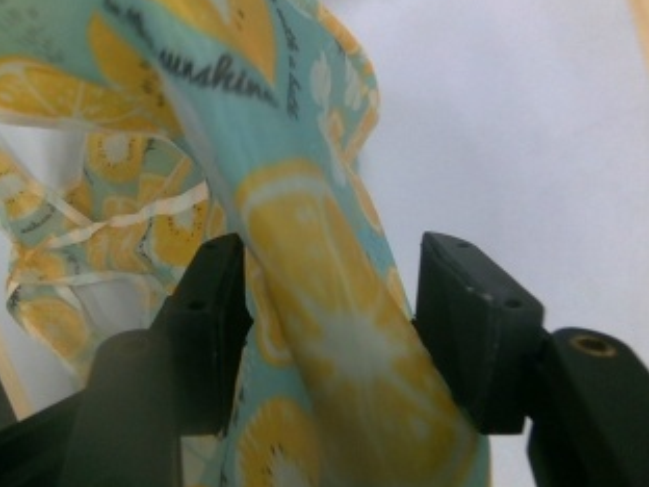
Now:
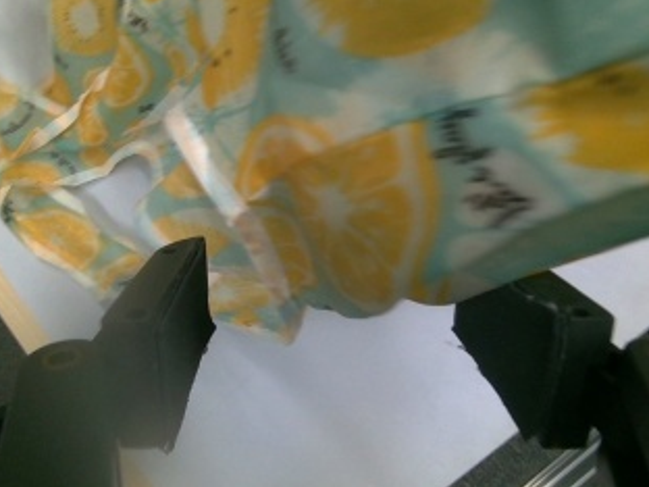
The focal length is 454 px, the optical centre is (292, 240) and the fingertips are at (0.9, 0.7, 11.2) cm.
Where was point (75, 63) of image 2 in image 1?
[100, 183]
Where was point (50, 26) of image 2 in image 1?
[85, 146]
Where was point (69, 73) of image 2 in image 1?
[94, 189]
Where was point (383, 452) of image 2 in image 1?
out of view
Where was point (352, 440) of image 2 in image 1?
out of view
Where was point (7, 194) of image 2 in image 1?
[17, 287]
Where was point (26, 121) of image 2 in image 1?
[45, 221]
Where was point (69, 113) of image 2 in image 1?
[84, 231]
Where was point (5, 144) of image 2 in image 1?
[22, 241]
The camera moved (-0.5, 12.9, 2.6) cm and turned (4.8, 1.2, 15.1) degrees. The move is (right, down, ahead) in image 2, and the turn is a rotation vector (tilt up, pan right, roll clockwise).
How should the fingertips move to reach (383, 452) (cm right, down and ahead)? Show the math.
In image 1: out of view, so can't triangulate
Depth by eye ≈ 29.1 cm
Right of the camera = (x − centre x) × depth ÷ focal length = (383 − 292) × 29.1 ÷ 454 = 5.8 cm
Down from the camera = (y − centre y) × depth ÷ focal length = (452 − 240) × 29.1 ÷ 454 = 13.6 cm
Offset = (right, down, depth) − fingertips = (5.8, 13.6, 29.1) − (0.9, 0.7, 11.2) = (4.9, 12.9, 17.9) cm
If I closed now, would that point be between the fingertips? no
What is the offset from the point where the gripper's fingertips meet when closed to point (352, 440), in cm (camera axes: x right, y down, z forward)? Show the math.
In image 1: out of view, so can't triangulate
Depth by eye ≈ 29.0 cm
Right of the camera = (x − centre x) × depth ÷ focal length = (352 − 292) × 29.0 ÷ 454 = 3.8 cm
Down from the camera = (y − centre y) × depth ÷ focal length = (440 − 240) × 29.0 ÷ 454 = 12.8 cm
Offset = (right, down, depth) − fingertips = (3.8, 12.8, 29.0) − (0.9, 0.7, 11.2) = (2.9, 12.1, 17.8) cm
If I closed now, would that point be between the fingertips? no
